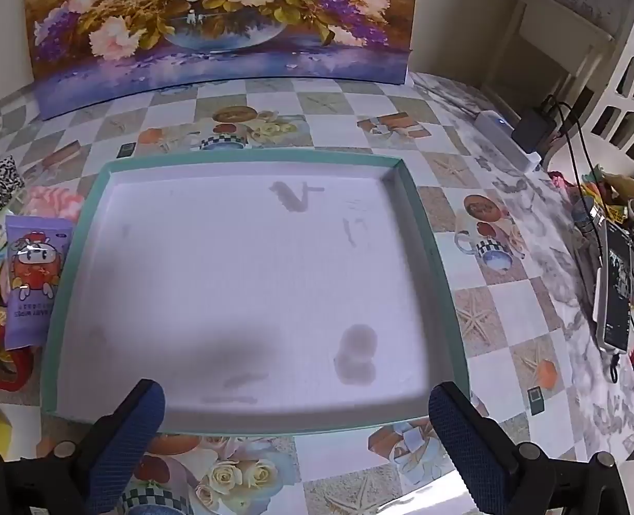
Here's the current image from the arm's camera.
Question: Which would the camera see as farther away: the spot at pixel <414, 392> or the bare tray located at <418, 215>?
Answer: the bare tray located at <418, 215>

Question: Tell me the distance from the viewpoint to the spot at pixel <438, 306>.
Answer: about 9.2 inches

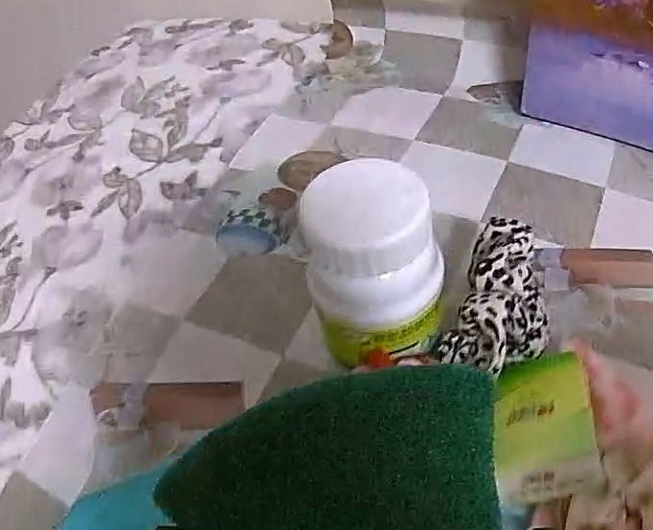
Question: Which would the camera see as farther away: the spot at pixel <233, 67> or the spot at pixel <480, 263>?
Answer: the spot at pixel <233, 67>

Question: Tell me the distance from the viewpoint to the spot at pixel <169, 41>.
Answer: about 23.0 inches

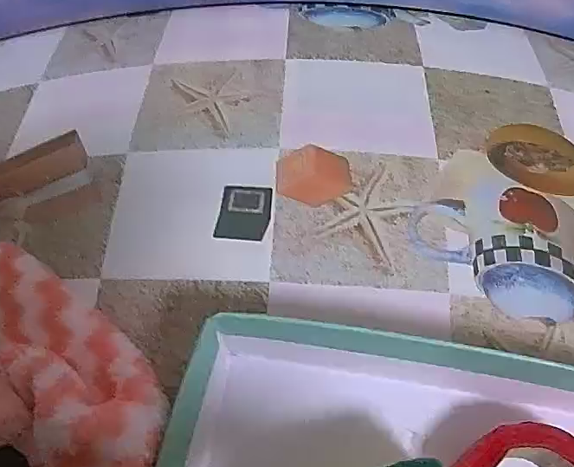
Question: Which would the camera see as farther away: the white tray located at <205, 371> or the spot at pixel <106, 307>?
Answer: the spot at pixel <106, 307>

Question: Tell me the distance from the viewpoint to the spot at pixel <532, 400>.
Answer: about 6.4 inches

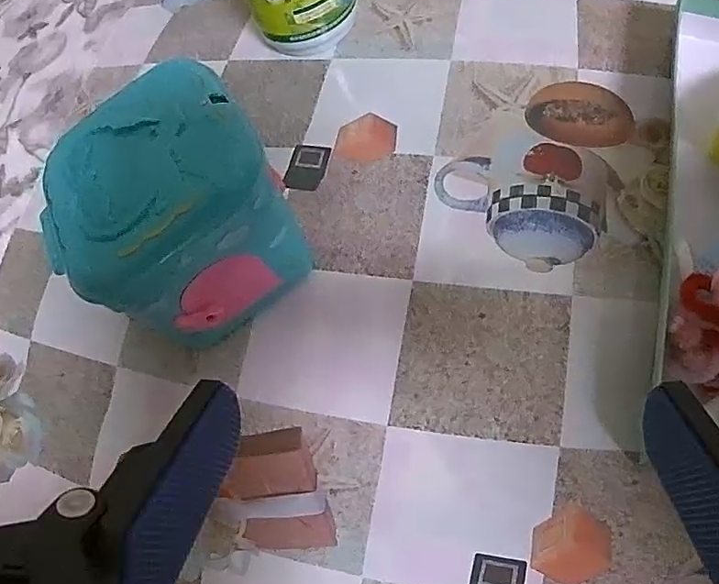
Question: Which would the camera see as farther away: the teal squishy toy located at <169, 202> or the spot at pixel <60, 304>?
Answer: the spot at pixel <60, 304>

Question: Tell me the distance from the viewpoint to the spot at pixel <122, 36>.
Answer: about 13.7 inches

